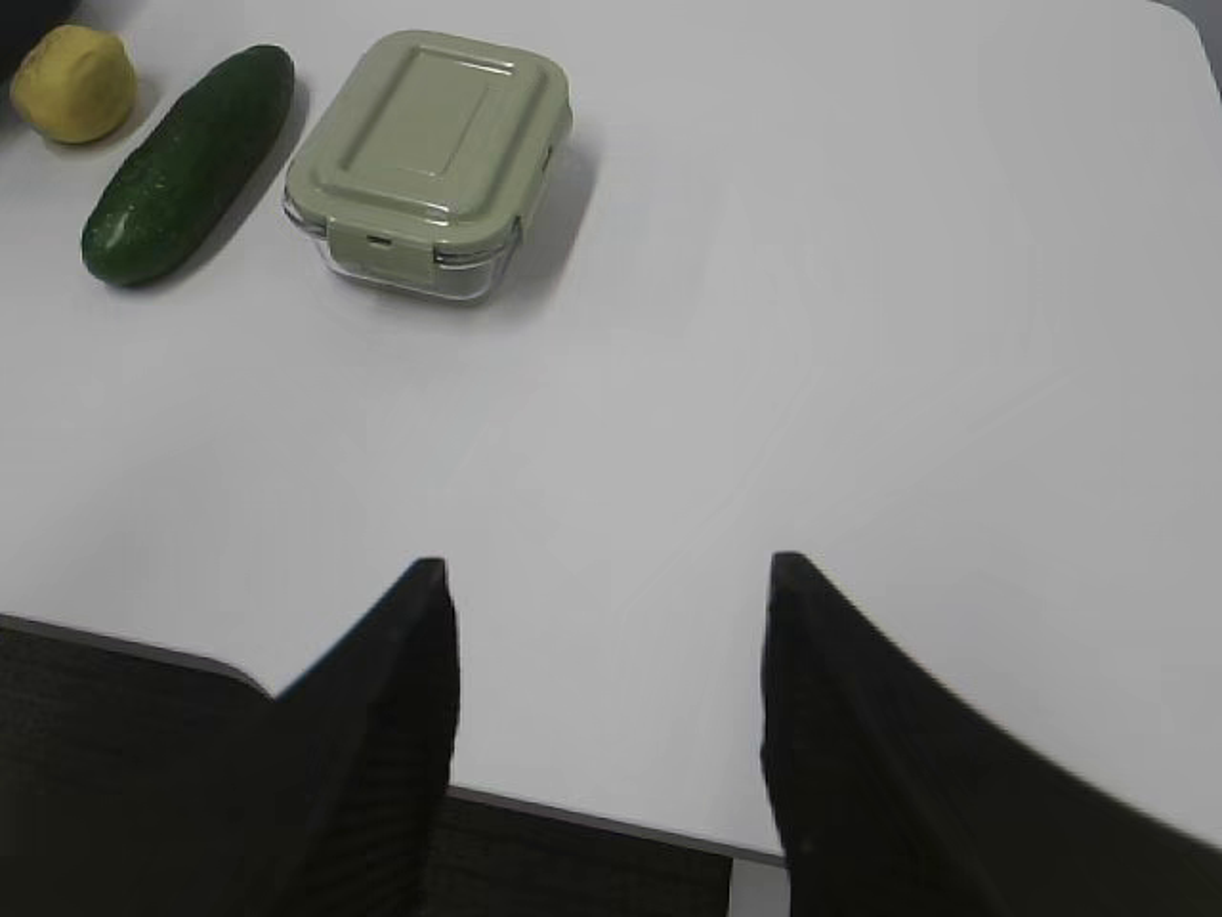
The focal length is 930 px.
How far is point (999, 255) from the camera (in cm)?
48.0
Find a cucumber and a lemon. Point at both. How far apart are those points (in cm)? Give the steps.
Cucumber: pixel (176, 186), depth ≈ 42.0 cm
Lemon: pixel (73, 85), depth ≈ 45.1 cm
Difference in the image plane ≈ 8.5 cm
Depth difference = 45.1 - 42.0 = 3.1 cm
Straight-line distance = √(difference in the image plane² + depth difference²) = √(8.5² + 3.1²) = 9.0 cm
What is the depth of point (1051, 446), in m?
0.416
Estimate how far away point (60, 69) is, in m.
0.449
